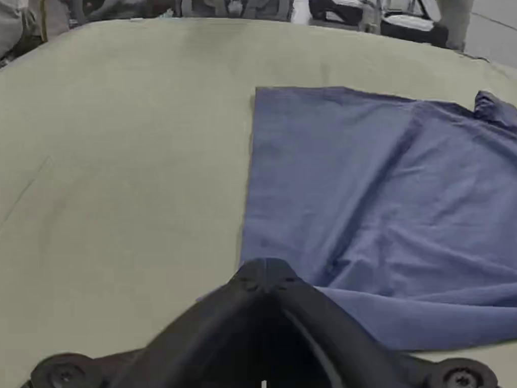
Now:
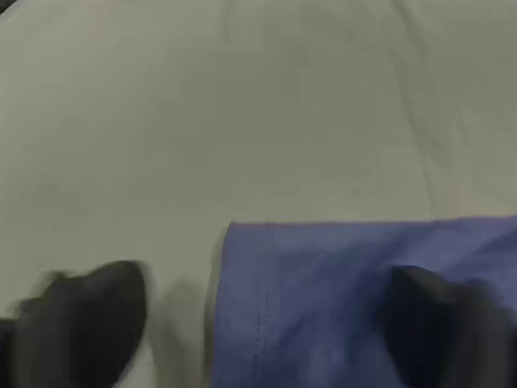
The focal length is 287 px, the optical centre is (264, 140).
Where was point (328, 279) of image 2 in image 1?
[276, 149]
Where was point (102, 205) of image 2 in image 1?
[184, 133]
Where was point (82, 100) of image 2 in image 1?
[160, 100]
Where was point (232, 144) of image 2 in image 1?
[240, 119]
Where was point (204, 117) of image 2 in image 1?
[227, 110]
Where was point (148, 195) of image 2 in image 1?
[206, 130]
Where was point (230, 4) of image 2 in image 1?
[235, 69]
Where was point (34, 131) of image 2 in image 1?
[131, 109]
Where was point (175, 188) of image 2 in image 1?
[217, 129]
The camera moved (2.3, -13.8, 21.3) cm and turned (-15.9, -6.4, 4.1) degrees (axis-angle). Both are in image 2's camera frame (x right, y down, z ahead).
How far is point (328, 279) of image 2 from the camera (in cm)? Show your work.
Match in image 1: (276, 149)
Lens distortion: too large to triangulate
Estimated depth: about 10.4 cm
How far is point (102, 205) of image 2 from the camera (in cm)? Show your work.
Match in image 1: (184, 133)
Lens distortion: too large to triangulate
Estimated depth: about 13.9 cm
